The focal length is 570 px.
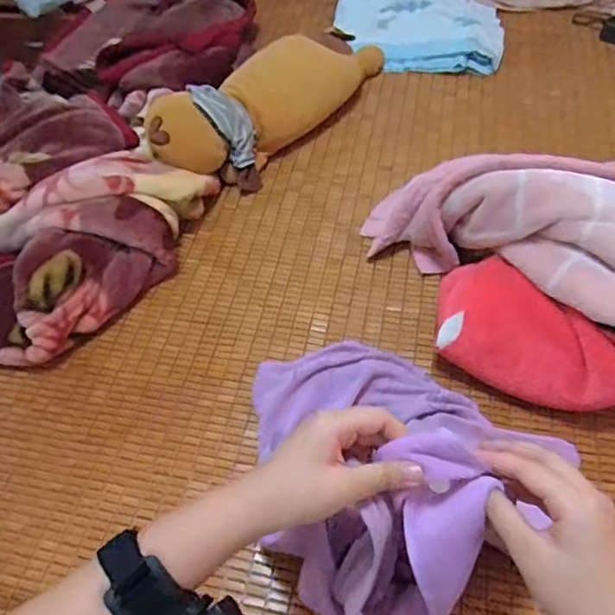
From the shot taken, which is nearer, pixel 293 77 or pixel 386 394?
pixel 386 394

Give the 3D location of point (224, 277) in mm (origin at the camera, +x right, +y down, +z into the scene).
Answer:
(-164, -59, 1130)

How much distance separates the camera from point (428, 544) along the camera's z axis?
372 millimetres

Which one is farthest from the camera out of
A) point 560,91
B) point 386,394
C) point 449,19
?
point 449,19

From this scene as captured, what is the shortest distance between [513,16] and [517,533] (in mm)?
1800

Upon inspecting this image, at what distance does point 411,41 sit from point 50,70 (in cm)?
98.0

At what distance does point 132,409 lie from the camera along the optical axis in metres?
0.96

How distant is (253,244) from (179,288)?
0.18 m

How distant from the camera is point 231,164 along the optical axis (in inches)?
49.10

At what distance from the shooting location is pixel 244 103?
1266 millimetres

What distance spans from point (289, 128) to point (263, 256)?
0.35 m

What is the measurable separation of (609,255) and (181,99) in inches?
33.40

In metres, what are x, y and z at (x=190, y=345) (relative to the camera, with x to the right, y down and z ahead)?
(-0.212, 0.069, 1.039)

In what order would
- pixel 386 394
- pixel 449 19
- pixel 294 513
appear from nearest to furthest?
pixel 294 513
pixel 386 394
pixel 449 19

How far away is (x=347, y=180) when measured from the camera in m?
1.29

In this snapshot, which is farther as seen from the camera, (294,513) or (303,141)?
(303,141)

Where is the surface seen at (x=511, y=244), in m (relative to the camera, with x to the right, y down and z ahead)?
(0.338, -0.104, 0.952)

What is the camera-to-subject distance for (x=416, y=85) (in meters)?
1.52

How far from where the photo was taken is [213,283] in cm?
112.0

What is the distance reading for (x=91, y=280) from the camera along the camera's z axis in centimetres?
101.8

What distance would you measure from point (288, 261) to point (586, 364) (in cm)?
57.8

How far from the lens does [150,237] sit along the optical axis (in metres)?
1.06

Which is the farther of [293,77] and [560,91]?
[560,91]
